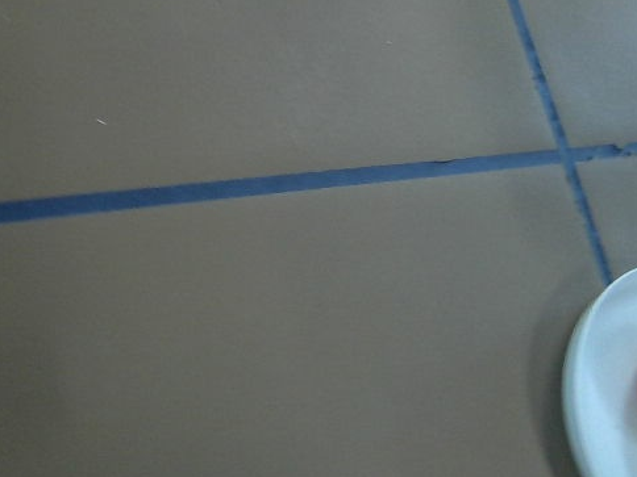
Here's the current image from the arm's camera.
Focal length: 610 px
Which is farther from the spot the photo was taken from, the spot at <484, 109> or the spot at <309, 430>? The spot at <484, 109>
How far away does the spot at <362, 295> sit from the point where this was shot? ~13.2 in
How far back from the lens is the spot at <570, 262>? ~15.7 in
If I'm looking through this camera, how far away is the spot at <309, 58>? ~14.2 in
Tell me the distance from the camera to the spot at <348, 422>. ~12.4 in
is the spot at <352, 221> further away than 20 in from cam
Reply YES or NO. NO
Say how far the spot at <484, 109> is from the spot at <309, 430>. ~9.2 in
